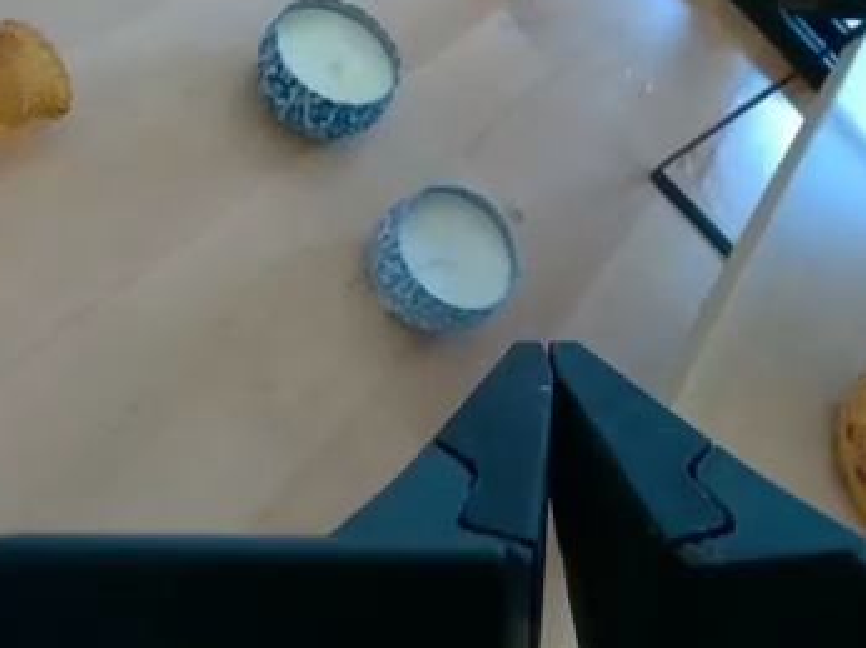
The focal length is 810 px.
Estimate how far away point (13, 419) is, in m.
0.266
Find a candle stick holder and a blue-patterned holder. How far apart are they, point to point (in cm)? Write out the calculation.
Candle stick holder: at (326, 56), depth ~ 35.8 cm
Blue-patterned holder: at (326, 118), depth ~ 34.7 cm
Gap in the image plane ~ 2.9 cm
Depth gap = 35.8 - 34.7 = 1.1 cm
Total distance = sqrt(gap in the image plane**2 + depth gap**2) = sqrt(2.9**2 + 1.1**2) = 3.1 cm
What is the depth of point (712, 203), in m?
0.491
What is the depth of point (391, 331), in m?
0.348
